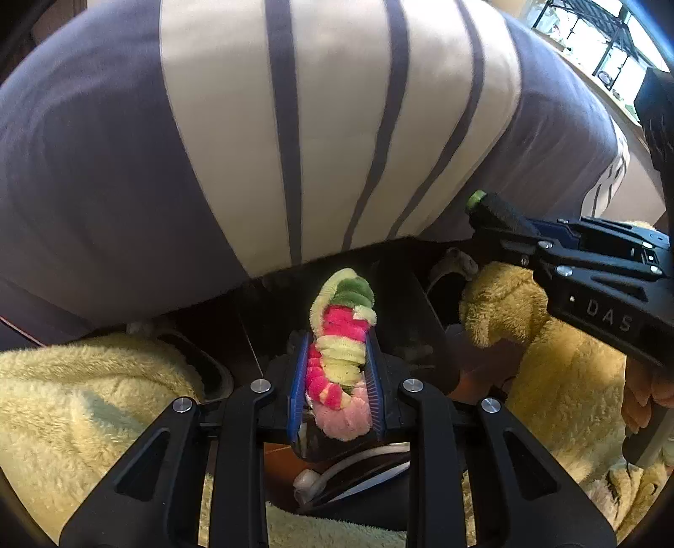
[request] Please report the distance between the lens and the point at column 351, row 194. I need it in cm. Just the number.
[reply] 16.8
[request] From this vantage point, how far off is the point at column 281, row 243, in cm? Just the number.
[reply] 19.8
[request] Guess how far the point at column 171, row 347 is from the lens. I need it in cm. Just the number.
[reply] 26.8
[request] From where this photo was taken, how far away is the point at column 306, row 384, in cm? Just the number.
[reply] 9.5
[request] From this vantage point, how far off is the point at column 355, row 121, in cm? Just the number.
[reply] 11.1
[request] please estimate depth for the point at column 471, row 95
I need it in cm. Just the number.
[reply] 10.7
